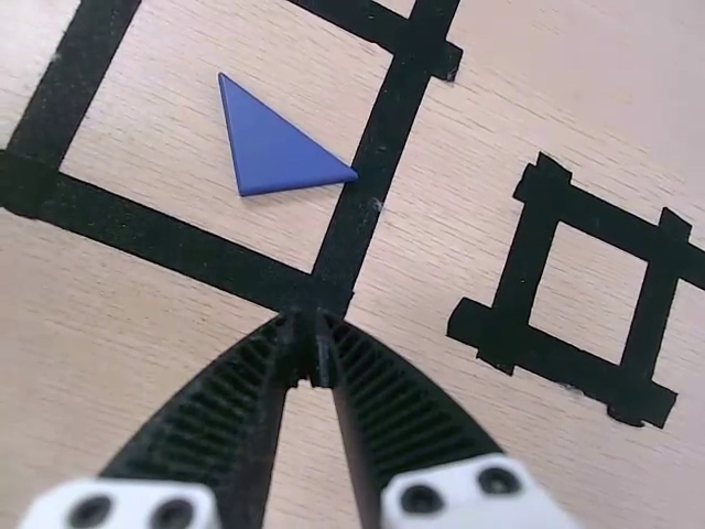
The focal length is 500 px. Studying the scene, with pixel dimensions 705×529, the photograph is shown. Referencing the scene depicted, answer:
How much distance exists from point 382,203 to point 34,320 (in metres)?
0.136

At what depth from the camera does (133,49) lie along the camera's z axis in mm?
193

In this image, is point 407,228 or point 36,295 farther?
point 407,228

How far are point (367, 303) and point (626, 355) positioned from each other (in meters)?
0.123

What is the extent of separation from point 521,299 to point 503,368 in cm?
3.1

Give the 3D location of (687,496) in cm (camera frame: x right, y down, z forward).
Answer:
(15.6, 10.9, 22.6)

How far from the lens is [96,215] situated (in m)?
0.184

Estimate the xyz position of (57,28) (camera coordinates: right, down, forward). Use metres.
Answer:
(-0.108, -0.086, 0.188)

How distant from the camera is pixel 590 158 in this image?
0.235 meters

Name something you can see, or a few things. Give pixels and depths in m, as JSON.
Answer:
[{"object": "blue triangle", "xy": [270, 144], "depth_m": 0.193}]

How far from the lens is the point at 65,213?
0.182 metres

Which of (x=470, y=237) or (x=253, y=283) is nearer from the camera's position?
(x=253, y=283)

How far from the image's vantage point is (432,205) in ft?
0.704

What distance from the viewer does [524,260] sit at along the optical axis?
8.73 inches

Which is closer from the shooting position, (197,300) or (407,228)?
(197,300)

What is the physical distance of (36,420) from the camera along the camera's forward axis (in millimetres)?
173

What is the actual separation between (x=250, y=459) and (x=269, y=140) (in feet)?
0.432

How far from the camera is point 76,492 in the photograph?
0.077 meters
